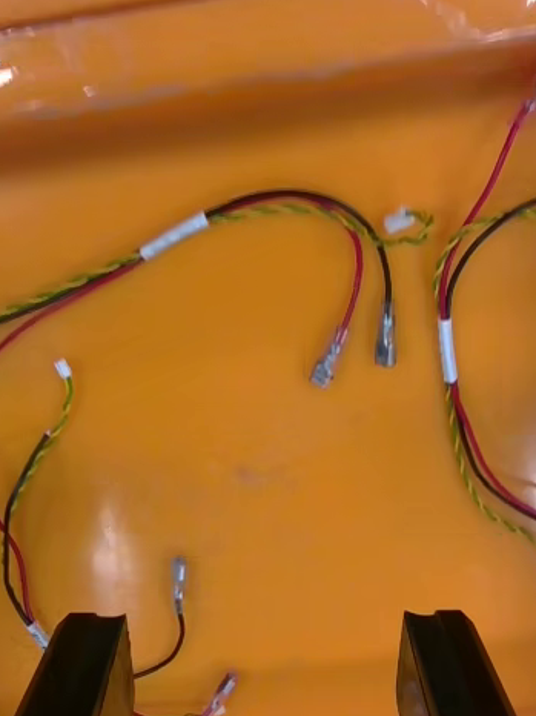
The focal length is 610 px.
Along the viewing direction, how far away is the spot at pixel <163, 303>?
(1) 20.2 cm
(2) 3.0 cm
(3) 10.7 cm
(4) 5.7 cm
1
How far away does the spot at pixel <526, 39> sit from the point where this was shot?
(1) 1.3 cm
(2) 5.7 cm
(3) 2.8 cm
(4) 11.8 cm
4
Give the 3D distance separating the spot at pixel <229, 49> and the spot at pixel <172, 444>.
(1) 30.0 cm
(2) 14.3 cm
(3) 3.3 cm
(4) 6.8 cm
2
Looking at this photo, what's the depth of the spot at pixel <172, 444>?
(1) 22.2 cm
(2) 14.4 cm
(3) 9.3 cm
1
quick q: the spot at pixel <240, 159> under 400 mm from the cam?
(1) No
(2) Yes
2
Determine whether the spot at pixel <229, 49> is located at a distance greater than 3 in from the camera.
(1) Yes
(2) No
1
